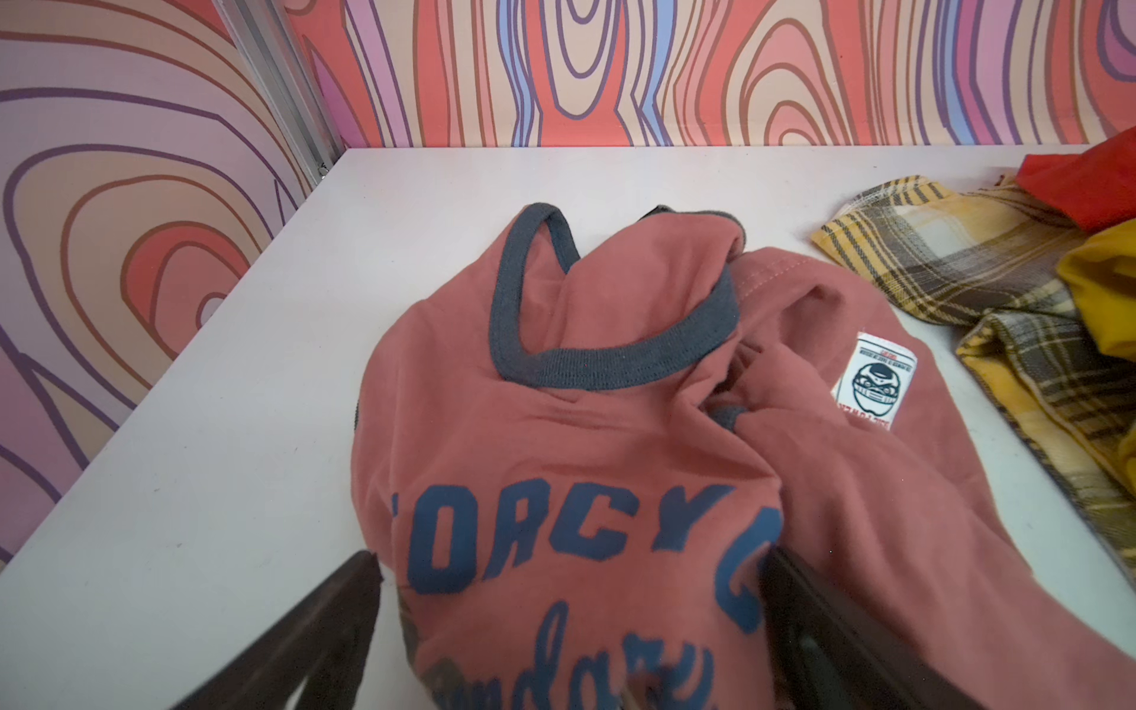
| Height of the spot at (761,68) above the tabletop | 2 inches |
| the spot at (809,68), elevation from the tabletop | 2 inches |
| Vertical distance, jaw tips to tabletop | 3 inches |
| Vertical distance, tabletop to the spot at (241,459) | 0 inches |
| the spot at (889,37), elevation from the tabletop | 3 inches |
